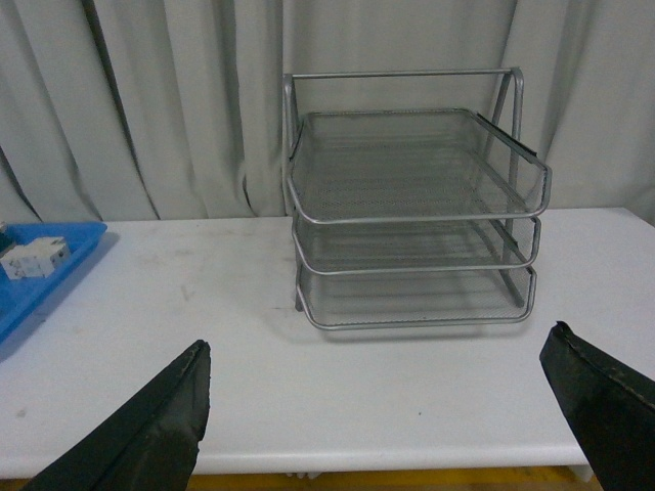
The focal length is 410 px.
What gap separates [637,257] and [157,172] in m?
0.774

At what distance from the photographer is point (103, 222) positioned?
75.2 centimetres

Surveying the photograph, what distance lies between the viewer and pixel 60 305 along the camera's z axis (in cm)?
55.0

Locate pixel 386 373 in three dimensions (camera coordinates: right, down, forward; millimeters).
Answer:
(62, 132, 436)

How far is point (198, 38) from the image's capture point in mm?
559

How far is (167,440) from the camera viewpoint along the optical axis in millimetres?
76

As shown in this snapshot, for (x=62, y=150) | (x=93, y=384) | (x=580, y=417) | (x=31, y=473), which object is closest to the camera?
(x=580, y=417)

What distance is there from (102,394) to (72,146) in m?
0.432

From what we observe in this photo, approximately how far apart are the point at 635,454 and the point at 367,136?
2.134 ft

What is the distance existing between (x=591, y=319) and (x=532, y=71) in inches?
15.17

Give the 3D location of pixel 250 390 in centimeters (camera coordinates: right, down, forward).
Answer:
(-8.1, 14.5, 42.2)

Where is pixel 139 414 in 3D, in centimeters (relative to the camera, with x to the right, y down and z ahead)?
(-3.4, 2.9, 7.2)

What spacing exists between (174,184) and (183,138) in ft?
0.289

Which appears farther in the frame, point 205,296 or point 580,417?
point 205,296

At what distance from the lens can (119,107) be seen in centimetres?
63.0

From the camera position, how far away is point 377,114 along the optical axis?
2.160 ft

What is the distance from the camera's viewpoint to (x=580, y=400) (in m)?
0.087

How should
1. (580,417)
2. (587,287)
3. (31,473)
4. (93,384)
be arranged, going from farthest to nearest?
(587,287), (93,384), (31,473), (580,417)

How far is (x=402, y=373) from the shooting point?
43.5 centimetres

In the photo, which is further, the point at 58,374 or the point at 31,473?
the point at 58,374

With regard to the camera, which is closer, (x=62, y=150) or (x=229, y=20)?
(x=229, y=20)

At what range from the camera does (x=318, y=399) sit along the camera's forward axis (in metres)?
0.409

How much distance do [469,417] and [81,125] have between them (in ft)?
2.220
